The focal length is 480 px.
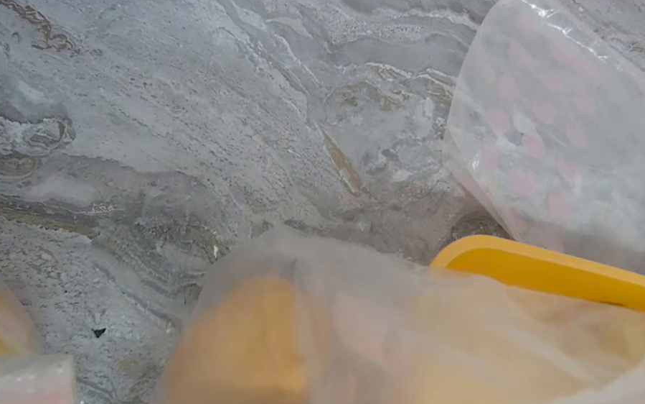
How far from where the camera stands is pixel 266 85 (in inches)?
14.09

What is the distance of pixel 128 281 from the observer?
290 millimetres

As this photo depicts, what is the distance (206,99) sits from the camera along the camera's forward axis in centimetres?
34.1

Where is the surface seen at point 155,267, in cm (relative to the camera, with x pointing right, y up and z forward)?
(-10.2, -3.8, 29.7)

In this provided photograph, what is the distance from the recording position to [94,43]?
32.9 centimetres

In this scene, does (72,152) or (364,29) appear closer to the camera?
(72,152)

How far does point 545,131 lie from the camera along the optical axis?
42.0cm

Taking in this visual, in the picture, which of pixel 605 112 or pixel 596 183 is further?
pixel 605 112

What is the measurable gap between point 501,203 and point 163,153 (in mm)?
262

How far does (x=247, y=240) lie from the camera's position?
1.045 feet

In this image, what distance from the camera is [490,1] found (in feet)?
1.506

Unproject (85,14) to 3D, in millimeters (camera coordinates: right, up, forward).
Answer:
(-159, 117, 333)

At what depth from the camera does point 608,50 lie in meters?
0.486

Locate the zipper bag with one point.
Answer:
(402, 374)

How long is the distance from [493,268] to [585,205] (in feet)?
0.533

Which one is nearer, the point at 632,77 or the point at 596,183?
the point at 596,183

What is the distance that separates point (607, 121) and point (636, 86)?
0.213 ft

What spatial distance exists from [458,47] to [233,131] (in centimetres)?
22.0
